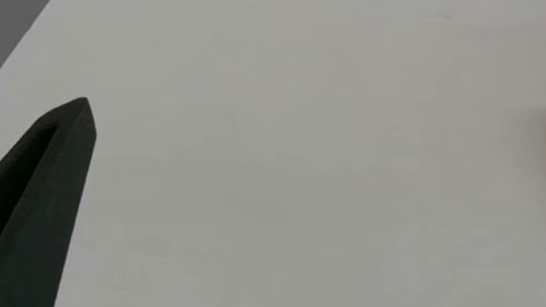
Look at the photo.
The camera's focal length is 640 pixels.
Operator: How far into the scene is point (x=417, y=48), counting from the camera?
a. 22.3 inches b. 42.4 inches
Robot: a. 22.3 inches
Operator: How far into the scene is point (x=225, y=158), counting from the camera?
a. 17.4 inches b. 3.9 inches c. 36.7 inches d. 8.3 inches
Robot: a. 17.4 inches
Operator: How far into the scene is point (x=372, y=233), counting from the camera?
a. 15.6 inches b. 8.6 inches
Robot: a. 15.6 inches
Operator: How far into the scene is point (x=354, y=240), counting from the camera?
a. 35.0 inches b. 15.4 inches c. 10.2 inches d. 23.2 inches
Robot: b. 15.4 inches
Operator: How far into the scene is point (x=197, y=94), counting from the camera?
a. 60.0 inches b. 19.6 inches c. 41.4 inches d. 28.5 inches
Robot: b. 19.6 inches
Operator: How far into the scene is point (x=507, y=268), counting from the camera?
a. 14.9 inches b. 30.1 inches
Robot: a. 14.9 inches
